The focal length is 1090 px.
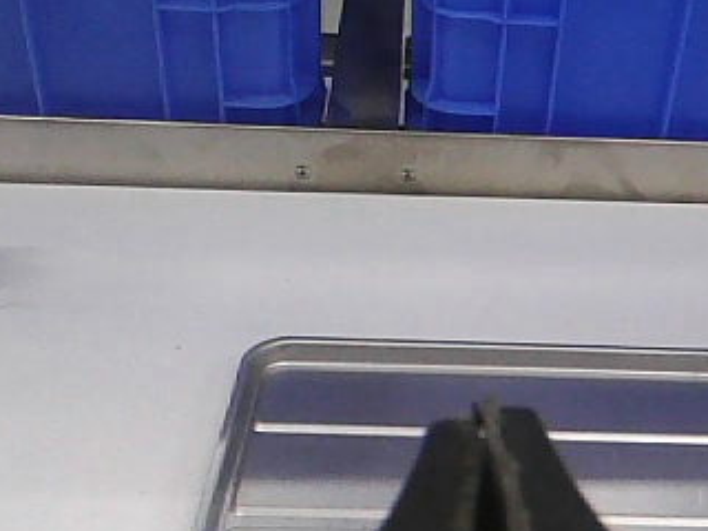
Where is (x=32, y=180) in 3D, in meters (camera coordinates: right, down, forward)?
(-0.171, -0.046, 0.605)

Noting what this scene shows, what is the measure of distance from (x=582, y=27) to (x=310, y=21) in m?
0.144

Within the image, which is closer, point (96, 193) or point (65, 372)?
point (65, 372)

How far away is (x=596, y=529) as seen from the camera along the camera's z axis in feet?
0.291

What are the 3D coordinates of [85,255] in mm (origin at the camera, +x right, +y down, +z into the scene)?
(-126, -5, 534)

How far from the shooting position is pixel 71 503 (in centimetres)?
38.8

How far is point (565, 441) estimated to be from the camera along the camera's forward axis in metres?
0.409

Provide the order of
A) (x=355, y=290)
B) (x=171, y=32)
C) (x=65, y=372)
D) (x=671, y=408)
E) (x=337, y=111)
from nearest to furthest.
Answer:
(x=671, y=408) → (x=65, y=372) → (x=355, y=290) → (x=171, y=32) → (x=337, y=111)

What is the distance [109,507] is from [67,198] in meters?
0.238

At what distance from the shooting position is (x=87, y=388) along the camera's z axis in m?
0.445

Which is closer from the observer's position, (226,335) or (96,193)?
(226,335)

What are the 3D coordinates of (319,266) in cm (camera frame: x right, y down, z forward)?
(-1.6, 0.0, 52.5)

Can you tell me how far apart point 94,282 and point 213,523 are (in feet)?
0.573

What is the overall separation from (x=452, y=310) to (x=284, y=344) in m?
0.084

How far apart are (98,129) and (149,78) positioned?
0.039 meters

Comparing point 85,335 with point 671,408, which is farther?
point 85,335

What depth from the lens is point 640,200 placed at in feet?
1.937

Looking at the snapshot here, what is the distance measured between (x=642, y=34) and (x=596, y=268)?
126mm

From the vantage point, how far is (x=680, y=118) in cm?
57.4

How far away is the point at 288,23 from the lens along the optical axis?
0.556 m

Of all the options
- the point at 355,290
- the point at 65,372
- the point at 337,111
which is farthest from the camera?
the point at 337,111

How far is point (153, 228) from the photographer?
556 millimetres

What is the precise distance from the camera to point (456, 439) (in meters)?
0.107
